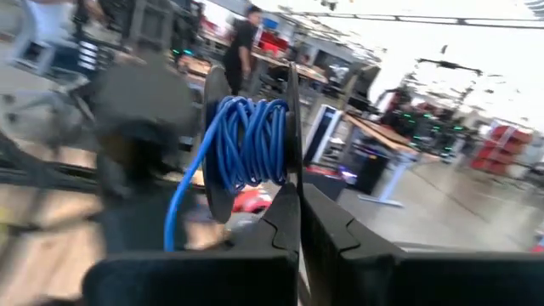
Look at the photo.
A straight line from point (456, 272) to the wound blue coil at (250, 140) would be 90 mm long.
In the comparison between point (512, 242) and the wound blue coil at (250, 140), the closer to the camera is the wound blue coil at (250, 140).
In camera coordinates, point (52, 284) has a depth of 394 mm.
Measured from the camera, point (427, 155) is 3151 mm away.
